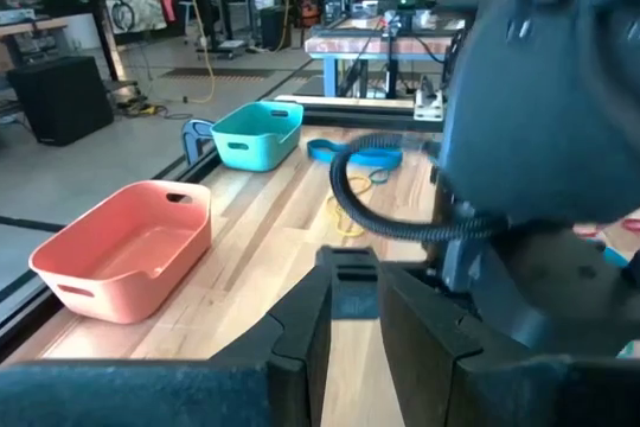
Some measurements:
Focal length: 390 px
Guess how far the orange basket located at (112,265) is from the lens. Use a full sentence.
The camera's distance to the orange basket comes out to 38.2 cm.
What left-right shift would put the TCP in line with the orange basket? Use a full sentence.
The side offset from the fingertips to the orange basket works out to 22.3 cm to the left.
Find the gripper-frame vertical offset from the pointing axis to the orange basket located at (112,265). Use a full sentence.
The gripper's vertical error to the orange basket located at (112,265), expressed in its own frame, is 12.0 cm down.
